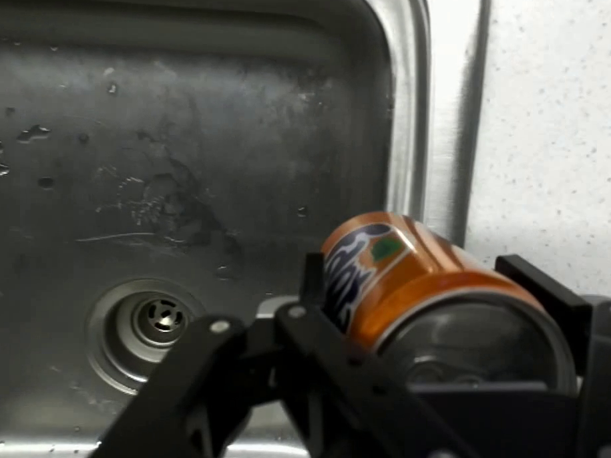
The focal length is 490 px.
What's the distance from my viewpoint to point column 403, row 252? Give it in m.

Roughly 0.141 m from the viewpoint.

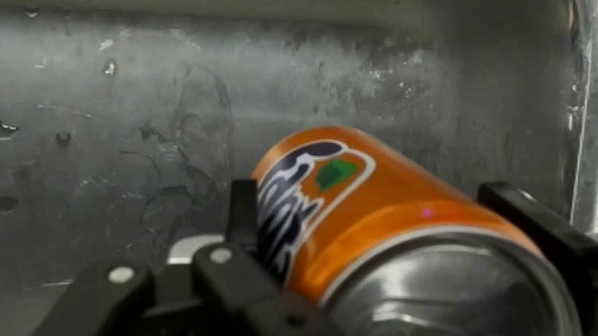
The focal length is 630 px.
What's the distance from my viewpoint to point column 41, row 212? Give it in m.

Roughly 0.342 m from the viewpoint.

